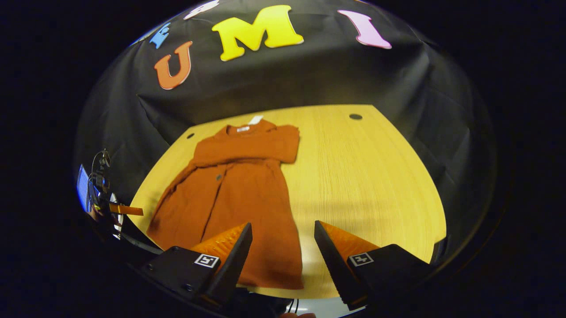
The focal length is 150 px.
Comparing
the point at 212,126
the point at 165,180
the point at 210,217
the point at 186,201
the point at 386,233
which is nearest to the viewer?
the point at 386,233

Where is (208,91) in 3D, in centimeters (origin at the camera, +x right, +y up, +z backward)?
(-37.6, 40.2, -54.8)

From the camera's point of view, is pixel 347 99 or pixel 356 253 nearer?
pixel 356 253

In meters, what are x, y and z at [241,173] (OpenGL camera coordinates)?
(-0.110, -0.031, -0.355)

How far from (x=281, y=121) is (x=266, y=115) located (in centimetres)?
12.6

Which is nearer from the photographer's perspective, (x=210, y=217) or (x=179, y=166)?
(x=210, y=217)

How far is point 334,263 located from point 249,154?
36.6 cm

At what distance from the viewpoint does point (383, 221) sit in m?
0.203

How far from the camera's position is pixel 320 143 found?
1.359 feet

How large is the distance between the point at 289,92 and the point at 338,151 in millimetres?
392

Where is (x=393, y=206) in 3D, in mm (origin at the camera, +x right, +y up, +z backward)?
(231, -103, -218)

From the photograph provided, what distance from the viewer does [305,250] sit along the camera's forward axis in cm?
20.2

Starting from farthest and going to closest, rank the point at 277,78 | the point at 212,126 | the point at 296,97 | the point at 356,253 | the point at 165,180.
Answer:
the point at 212,126 > the point at 296,97 > the point at 277,78 > the point at 165,180 > the point at 356,253

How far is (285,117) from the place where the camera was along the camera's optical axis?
1.922 feet

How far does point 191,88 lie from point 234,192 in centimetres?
65.9

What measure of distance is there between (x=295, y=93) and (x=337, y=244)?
25.12 inches

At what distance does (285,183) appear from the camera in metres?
0.319

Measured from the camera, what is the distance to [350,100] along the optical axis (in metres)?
0.556

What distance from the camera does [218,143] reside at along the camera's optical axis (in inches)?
17.97

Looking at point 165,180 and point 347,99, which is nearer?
point 165,180

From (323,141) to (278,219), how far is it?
290 mm

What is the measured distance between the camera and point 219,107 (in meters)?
0.638

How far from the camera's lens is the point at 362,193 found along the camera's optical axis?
0.264 metres
